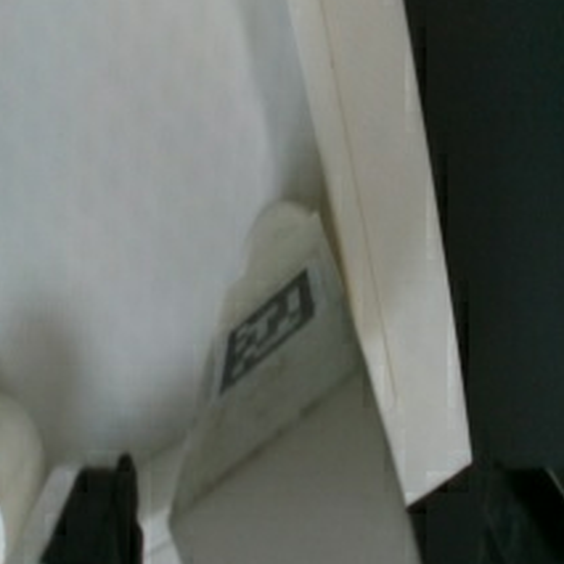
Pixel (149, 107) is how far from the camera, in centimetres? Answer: About 13.7 centimetres.
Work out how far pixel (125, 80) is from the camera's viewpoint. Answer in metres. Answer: About 0.135 metres.
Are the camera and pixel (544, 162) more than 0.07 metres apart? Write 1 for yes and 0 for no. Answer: 1
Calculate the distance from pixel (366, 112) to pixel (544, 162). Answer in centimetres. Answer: About 7.6 centimetres.
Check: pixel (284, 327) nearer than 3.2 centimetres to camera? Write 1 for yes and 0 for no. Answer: 0
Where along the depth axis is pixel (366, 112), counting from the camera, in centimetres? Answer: About 11.4 centimetres.
